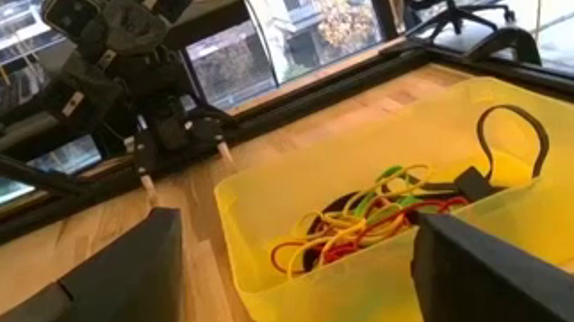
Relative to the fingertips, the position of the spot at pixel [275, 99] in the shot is higher.
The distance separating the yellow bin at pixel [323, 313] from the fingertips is 24 cm.
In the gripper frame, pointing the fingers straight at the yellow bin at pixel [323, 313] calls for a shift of 3 cm to the right and 16 cm down.
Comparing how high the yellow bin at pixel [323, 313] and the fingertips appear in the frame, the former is lower.
